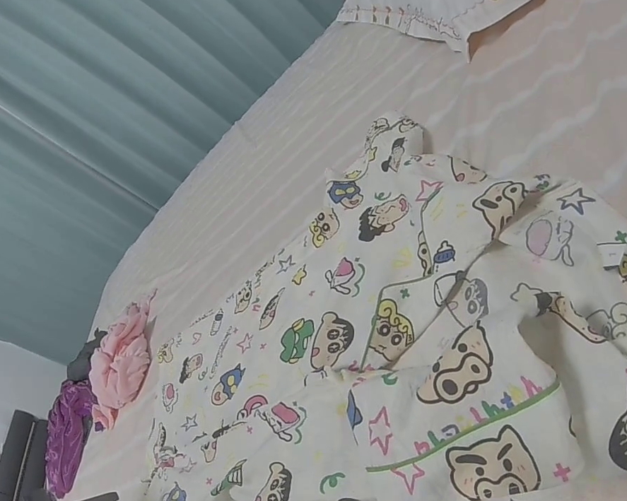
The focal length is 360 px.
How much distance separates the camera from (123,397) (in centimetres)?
61.2

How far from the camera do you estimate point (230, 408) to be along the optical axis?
0.378 m

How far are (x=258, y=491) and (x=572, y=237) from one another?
303 mm

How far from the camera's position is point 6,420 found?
1907mm

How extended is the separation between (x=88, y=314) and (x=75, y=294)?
0.172m

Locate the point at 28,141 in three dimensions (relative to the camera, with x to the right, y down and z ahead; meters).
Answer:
(-1.336, -0.576, 1.496)

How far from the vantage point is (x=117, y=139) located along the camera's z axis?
5.208 ft

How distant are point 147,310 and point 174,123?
3.460 feet

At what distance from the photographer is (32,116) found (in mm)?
1443

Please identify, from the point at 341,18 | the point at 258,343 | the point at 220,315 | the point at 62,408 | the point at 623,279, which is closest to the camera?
the point at 623,279

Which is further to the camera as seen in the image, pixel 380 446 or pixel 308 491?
pixel 308 491

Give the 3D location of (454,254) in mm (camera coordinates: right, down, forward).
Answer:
(106, 1, 269)

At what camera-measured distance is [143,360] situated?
0.644 m

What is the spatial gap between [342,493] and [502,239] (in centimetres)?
21.3

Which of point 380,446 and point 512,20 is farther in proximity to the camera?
point 512,20

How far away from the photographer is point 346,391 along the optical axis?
25.9 centimetres

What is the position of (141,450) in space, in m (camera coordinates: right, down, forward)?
(-0.283, 0.307, 0.496)

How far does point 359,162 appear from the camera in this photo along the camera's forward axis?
47.9 cm

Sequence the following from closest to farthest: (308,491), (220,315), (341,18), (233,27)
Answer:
1. (308,491)
2. (220,315)
3. (341,18)
4. (233,27)

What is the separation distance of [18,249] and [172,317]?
1.777 m

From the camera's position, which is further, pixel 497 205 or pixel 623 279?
pixel 497 205

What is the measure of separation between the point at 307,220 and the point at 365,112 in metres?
0.212

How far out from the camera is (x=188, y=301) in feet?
2.168
